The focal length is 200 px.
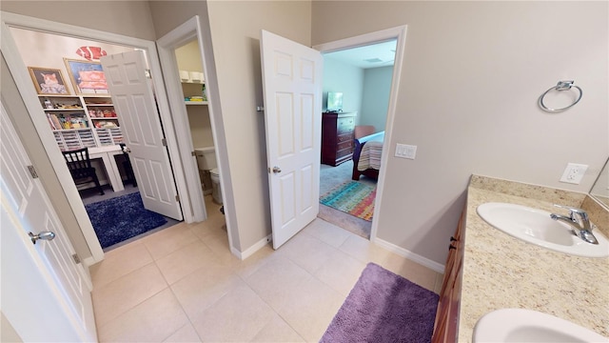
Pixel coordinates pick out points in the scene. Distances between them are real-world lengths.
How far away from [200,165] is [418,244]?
9.31 feet

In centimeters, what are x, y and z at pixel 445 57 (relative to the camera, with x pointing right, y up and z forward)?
(98, 79, 139)

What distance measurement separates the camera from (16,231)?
0.71m

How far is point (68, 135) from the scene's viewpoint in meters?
3.08

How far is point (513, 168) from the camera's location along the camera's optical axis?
4.39 feet

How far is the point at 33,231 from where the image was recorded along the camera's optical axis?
940 mm

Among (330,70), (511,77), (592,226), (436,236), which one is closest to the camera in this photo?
(592,226)

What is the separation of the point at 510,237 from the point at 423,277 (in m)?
1.00

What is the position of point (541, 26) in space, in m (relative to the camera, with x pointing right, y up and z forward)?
(1.31, 0.80, 1.11)

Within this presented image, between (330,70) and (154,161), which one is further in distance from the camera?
(330,70)

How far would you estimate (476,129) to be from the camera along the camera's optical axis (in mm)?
1391

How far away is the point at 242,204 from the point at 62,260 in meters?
1.09

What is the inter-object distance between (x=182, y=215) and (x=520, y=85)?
323 cm

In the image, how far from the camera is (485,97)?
4.33 feet

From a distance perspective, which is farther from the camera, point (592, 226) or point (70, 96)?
point (70, 96)

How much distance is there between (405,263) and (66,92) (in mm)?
5087

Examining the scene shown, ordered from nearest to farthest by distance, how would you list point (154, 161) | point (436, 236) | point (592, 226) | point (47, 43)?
1. point (592, 226)
2. point (436, 236)
3. point (154, 161)
4. point (47, 43)

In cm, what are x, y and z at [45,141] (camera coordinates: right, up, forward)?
(-191, 22, 148)

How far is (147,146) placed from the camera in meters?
2.21

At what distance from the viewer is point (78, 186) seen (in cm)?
312

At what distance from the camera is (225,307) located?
57.5 inches

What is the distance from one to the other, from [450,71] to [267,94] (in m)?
1.31

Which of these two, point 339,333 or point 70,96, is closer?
point 339,333
